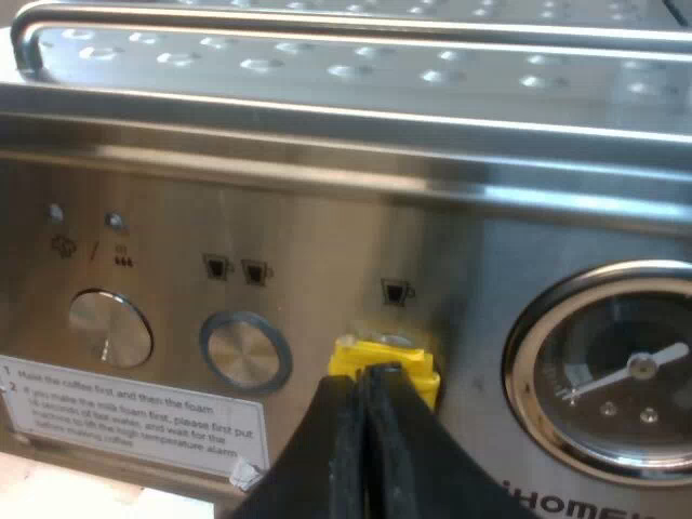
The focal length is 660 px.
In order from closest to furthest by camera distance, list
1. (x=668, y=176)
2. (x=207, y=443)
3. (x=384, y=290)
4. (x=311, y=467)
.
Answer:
(x=311, y=467)
(x=668, y=176)
(x=384, y=290)
(x=207, y=443)

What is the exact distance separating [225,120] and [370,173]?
28mm

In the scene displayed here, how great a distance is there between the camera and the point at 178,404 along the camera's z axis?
0.522 ft

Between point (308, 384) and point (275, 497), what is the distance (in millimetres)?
77

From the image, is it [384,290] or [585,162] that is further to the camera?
[384,290]

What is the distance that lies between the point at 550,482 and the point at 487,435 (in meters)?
0.017

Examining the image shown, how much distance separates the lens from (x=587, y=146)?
0.339 feet

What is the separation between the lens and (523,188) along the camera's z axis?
4.21 inches

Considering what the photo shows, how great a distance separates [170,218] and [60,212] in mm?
26

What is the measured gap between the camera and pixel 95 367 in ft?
0.531

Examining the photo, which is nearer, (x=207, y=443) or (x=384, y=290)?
(x=384, y=290)

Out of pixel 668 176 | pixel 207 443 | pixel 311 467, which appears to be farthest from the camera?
pixel 207 443

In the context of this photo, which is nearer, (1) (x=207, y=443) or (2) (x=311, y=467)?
(2) (x=311, y=467)

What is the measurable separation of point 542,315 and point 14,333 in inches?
4.98

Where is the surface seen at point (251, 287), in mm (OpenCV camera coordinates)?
(-21, 3, 133)

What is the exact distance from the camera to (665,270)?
107 millimetres

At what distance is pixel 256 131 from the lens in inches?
4.52

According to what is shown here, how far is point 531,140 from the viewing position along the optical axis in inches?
4.13

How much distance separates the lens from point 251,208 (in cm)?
12.2

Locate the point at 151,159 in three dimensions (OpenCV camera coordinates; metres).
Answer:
(-0.038, -0.021, 0.123)

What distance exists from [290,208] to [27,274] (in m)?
0.071

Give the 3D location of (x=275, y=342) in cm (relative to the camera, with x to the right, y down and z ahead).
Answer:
(-1.7, 1.5, 13.9)

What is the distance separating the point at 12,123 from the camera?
5.02 inches
